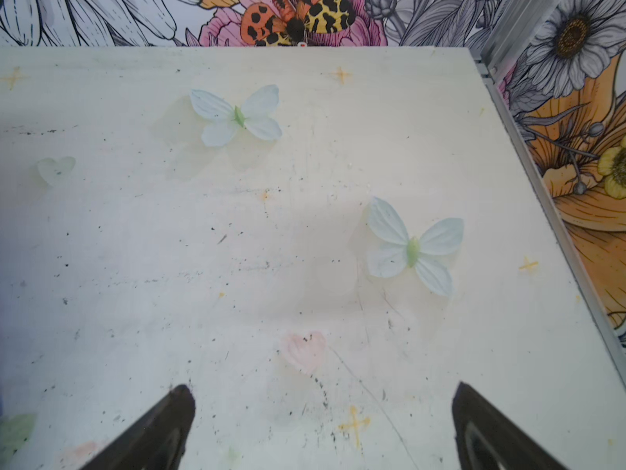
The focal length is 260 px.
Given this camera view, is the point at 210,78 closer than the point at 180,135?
No

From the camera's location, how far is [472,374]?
0.713ft

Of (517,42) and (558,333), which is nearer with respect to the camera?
(558,333)

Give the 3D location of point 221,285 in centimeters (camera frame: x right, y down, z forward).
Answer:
(-8.1, 4.3, 23.6)

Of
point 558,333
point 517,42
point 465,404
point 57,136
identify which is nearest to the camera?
point 465,404

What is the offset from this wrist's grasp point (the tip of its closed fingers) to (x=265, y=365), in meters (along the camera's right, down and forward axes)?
(-0.041, 0.046, 0.121)

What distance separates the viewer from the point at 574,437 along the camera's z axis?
0.203 m

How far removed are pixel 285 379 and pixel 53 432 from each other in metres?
0.169

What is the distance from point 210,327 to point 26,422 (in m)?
0.137

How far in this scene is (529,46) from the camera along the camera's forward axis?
0.368 metres

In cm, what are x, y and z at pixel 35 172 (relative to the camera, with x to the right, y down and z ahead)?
(-27.1, -5.7, 26.9)

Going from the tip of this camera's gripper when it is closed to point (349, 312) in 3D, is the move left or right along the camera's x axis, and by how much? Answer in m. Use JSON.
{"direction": "right", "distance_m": 0.030}

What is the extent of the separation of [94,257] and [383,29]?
1.416 ft

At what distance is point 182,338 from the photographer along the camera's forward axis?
0.718 ft

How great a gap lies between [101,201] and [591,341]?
0.480m

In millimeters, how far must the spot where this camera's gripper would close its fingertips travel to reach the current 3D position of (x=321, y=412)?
135

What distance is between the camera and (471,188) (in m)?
0.289

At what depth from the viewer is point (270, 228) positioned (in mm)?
259

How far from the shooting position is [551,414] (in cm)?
20.9

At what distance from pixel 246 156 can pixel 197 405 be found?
0.722 feet

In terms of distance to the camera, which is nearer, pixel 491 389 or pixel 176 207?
pixel 491 389

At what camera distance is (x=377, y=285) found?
24.3 centimetres

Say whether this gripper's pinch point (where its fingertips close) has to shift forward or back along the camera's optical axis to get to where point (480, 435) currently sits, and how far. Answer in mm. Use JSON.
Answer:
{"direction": "back", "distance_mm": 21}

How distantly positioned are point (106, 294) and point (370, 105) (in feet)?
1.080

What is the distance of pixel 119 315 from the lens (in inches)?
8.80

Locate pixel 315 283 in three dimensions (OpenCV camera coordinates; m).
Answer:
(0.003, 0.043, 0.240)

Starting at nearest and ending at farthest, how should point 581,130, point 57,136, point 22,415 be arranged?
point 22,415, point 57,136, point 581,130
